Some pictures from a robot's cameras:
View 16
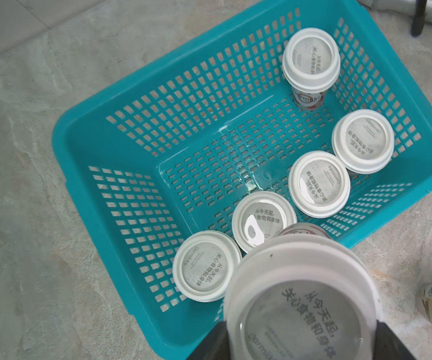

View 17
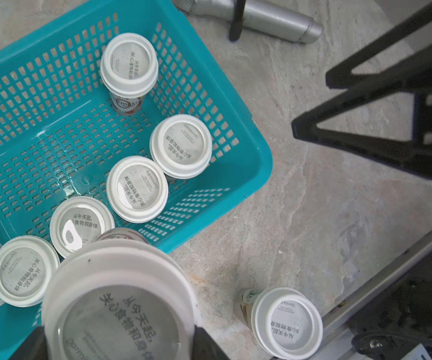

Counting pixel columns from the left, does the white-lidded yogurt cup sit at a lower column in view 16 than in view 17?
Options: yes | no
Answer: no
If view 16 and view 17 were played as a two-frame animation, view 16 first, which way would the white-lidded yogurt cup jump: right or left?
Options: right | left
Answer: left
